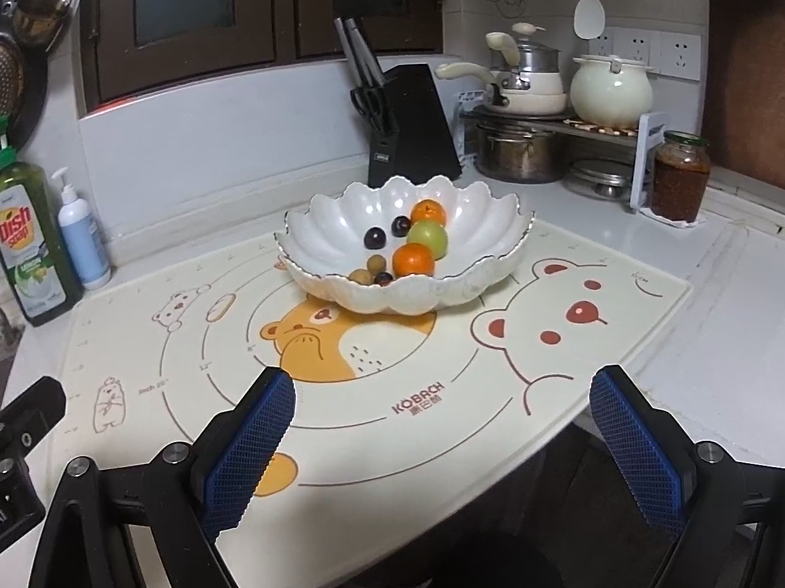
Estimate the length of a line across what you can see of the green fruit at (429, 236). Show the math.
Physical size ≈ 4.8 cm
Edge pixels: (412, 225), (447, 247)
Size in the image = √((447 − 412)² + (247 − 225)²) = 41 px
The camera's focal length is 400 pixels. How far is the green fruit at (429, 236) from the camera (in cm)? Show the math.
Depth = focal length × physical size ÷ size in the image = 400 × 4.8 ÷ 41 = 46.8 cm
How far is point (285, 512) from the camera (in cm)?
19.8
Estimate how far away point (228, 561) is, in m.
0.158
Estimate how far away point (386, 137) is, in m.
0.669
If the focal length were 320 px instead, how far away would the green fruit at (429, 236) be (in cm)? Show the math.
Depth = focal length × physical size ÷ size in the image = 320 × 4.8 ÷ 41 = 37.5 cm
